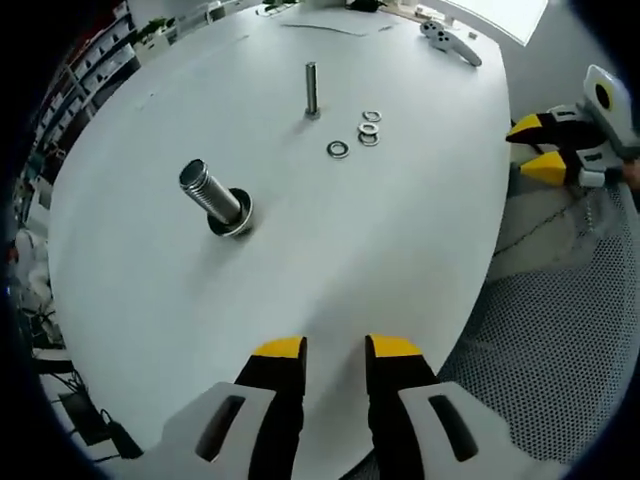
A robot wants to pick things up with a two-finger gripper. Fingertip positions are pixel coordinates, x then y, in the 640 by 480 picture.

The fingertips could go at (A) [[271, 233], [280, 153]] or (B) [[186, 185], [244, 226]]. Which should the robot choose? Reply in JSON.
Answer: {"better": "B", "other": "misses"}

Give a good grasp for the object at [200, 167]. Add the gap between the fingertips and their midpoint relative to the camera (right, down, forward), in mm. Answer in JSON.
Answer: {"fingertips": [[195, 224], [238, 177]], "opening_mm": 41, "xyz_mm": [-72, -27, 116]}

